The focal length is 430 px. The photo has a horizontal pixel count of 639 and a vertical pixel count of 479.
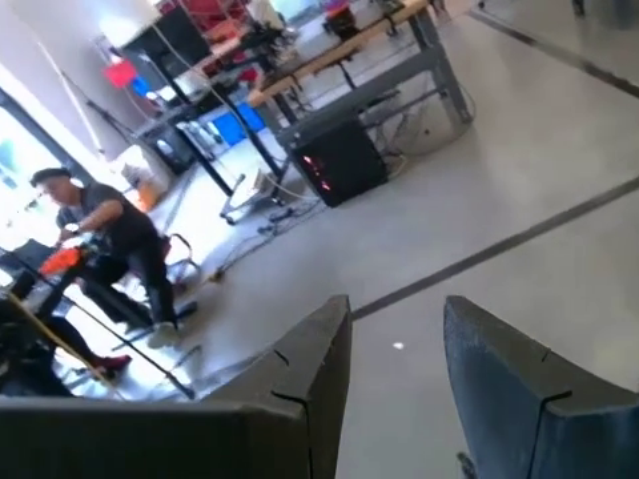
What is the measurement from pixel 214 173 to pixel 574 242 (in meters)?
3.073

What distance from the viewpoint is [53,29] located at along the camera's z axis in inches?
185.35

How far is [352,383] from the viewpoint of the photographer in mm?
1817

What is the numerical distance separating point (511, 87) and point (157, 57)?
7.840 ft

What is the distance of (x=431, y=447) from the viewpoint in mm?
1411

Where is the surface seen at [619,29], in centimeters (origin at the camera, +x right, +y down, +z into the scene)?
(204.7, -143.5, 273.3)

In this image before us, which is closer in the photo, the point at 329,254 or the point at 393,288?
the point at 393,288

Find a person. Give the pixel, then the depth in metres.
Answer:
[101,218], 2.749 metres

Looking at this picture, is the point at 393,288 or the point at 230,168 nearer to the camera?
the point at 393,288

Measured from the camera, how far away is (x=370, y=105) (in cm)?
292.9

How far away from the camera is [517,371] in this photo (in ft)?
0.214

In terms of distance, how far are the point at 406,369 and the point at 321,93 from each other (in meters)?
2.306

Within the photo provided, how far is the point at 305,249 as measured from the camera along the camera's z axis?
288.2 centimetres

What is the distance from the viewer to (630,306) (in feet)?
4.481

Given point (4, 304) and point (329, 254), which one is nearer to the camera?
point (4, 304)

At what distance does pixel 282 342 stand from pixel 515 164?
2535 mm

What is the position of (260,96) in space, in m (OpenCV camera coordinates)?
(-0.358, -0.883, 2.710)

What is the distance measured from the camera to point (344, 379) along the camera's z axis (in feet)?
0.288
